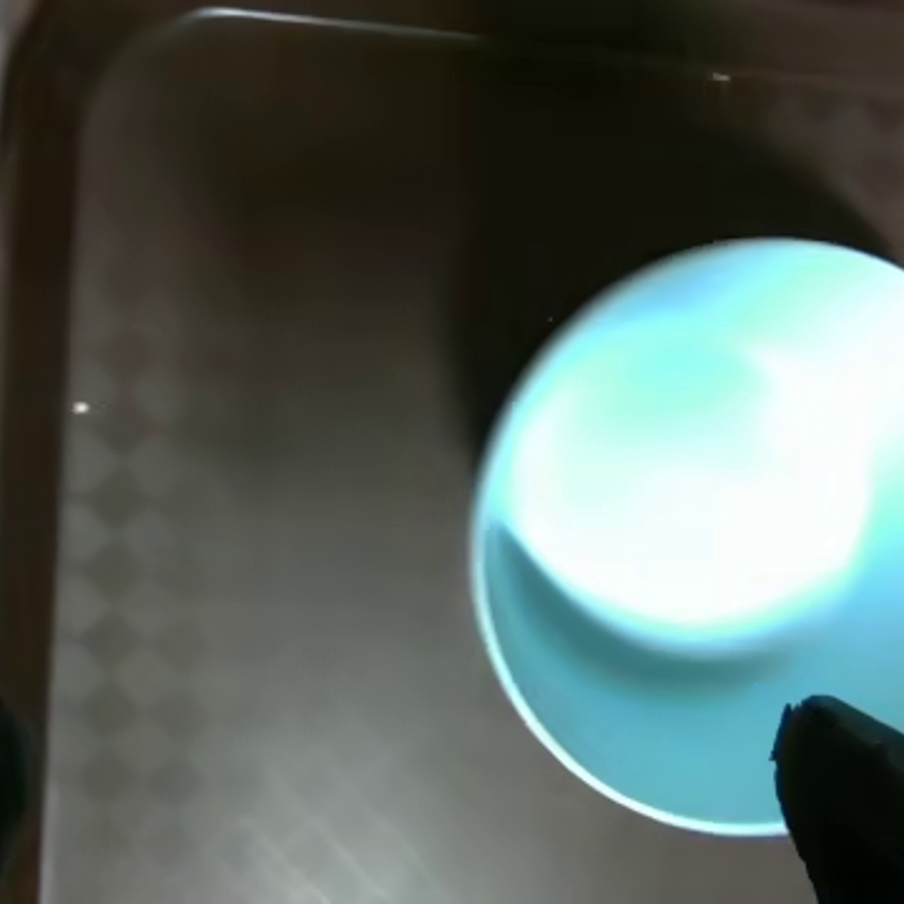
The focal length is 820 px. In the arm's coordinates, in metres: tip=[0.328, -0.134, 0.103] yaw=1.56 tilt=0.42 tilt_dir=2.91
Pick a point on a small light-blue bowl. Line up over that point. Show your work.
Small light-blue bowl: at (769, 516)
Where the gripper would land: (352, 566)
Error right in the image ≈ 0.106 m
Error up in the image ≈ 0.013 m
Image right, in the arm's axes = (cos(yaw), sin(yaw)) = (cos(1.56), sin(1.56)) = (0.011, 1.000)
Image up, in the arm's axes = (-sin(yaw), cos(yaw)) = (-1.000, 0.011)
Move = error right · image right + error up · image up = 0.106 · (0.011, 1.000) + 0.013 · (-1.000, 0.011) = (-0.012, 0.106) m
Goal = tip + move = (0.328, -0.134) + (-0.012, 0.106) = (0.316, -0.028) m
Distance to move = √((-0.012)² + 0.106²) = 0.107 m
Lined up before the move (within 0.02 m)? 0.107 ≥ 0.02, so no
